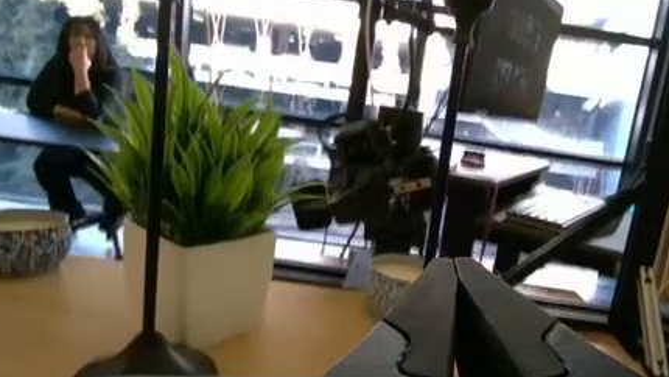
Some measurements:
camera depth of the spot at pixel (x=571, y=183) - 344.6 centimeters
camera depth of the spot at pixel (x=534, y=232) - 99.6 centimeters
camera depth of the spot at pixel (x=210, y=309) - 30.2 centimeters
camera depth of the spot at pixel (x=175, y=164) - 27.6 centimeters
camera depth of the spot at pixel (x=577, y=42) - 326.8 centimeters
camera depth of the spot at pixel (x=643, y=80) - 323.6 centimeters
